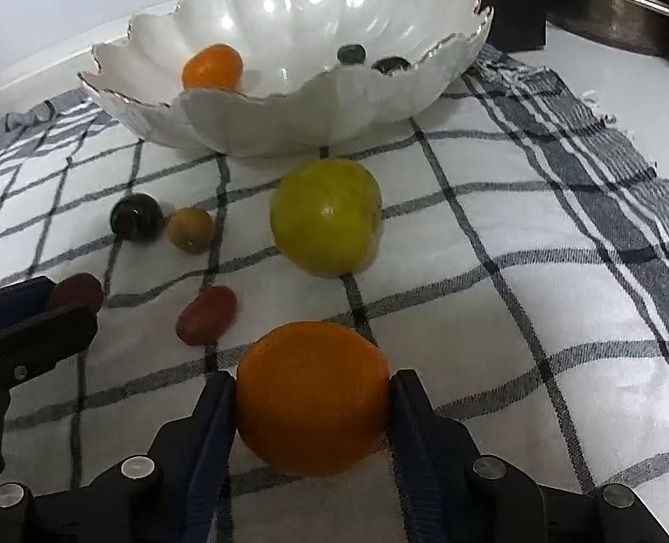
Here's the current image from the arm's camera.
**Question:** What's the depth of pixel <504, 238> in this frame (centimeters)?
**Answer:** approximately 20.0 centimeters

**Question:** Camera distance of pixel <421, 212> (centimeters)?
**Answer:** approximately 21.8 centimeters

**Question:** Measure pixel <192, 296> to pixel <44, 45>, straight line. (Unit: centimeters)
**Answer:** approximately 39.8 centimeters

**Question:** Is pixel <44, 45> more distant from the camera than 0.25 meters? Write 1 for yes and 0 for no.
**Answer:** 1

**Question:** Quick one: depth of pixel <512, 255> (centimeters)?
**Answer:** approximately 19.3 centimeters

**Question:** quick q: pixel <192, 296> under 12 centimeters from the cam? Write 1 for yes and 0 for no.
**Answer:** 0

